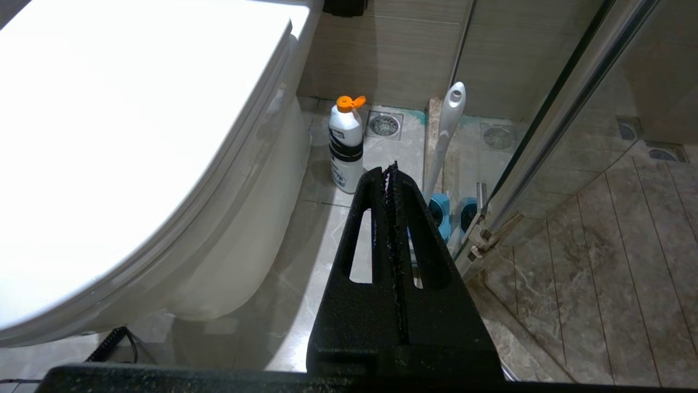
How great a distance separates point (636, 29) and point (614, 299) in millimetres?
661

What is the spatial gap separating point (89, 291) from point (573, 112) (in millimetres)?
414

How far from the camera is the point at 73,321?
1.005 feet

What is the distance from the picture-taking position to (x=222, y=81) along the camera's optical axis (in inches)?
16.42

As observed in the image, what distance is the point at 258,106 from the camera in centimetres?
43.4

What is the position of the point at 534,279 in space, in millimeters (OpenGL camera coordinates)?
(371, -161, -695)

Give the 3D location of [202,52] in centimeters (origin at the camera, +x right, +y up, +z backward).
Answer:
(-18.8, 18.8, -44.7)

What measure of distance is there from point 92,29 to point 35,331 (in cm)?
41.0

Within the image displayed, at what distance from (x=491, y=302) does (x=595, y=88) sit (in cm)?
52.5

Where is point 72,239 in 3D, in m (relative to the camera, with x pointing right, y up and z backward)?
(-0.248, -0.037, -0.312)

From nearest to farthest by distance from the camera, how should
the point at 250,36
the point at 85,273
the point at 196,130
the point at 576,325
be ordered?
the point at 85,273, the point at 196,130, the point at 250,36, the point at 576,325

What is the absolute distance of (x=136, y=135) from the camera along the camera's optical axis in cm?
37.4

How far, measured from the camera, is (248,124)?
41.8 centimetres

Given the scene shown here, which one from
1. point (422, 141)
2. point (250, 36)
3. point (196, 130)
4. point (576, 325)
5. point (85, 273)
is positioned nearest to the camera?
point (85, 273)

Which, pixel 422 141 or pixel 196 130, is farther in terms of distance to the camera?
pixel 422 141

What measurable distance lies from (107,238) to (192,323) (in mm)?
427

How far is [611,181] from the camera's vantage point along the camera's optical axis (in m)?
0.839

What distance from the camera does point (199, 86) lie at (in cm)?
41.3

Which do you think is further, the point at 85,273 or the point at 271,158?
the point at 271,158

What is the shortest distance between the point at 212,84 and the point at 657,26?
0.406 meters

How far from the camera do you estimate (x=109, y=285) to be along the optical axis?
30.7cm

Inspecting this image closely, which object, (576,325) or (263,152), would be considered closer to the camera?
(263,152)

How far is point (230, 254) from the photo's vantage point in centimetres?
60.3
